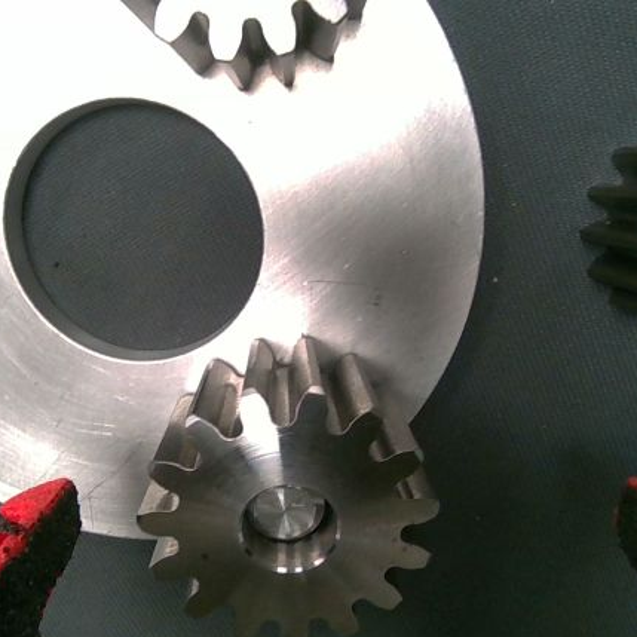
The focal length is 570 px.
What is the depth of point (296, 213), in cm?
11.0
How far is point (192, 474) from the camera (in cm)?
9.1
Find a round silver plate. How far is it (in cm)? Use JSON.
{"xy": [360, 159], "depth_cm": 10.8}
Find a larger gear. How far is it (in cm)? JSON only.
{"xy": [287, 489], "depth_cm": 9.7}
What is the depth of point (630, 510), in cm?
9.4
